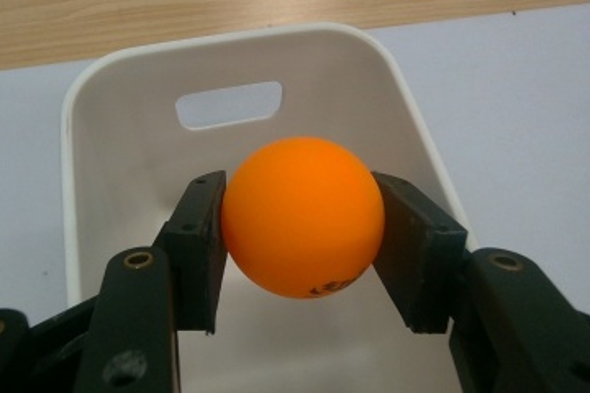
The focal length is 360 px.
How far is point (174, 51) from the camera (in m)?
0.109
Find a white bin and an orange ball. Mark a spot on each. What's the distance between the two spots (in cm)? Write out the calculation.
White bin: at (331, 344), depth: about 16.4 cm
Orange ball: at (302, 203), depth: about 8.1 cm
Offset in the image plane: about 7.1 cm
Depth offset = 16.4 - 8.1 = 8.3 cm
Distance = sqrt(offset in the image plane^2 + depth offset^2) = sqrt(7.1^2 + 8.3^2) = 10.9 cm
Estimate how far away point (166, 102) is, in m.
0.127
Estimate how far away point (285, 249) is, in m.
0.081
